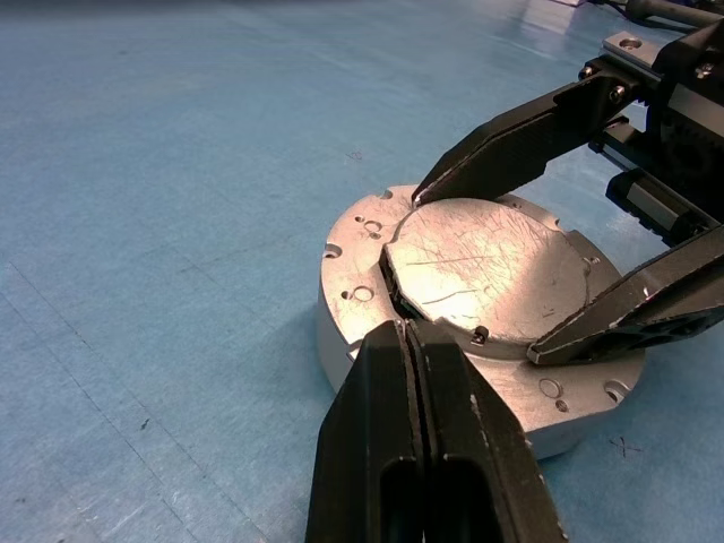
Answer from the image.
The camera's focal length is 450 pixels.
Q1. Judging by depth only, is point (490, 125) nearer to the viewer than point (234, 480)?
A1. Nope.

Q2. Which is farther away in this picture, point (179, 473) or point (227, 68)?
A2. Point (227, 68).

Q3. Point (75, 240) and point (596, 510): which one is nearer to the camera?
A3. Point (596, 510).

Q4. Estimate how far from the lens point (200, 145) is.
A4. 242 millimetres.

Q5. Find the distance between point (75, 240) and point (596, 510).
A5. 205 millimetres.

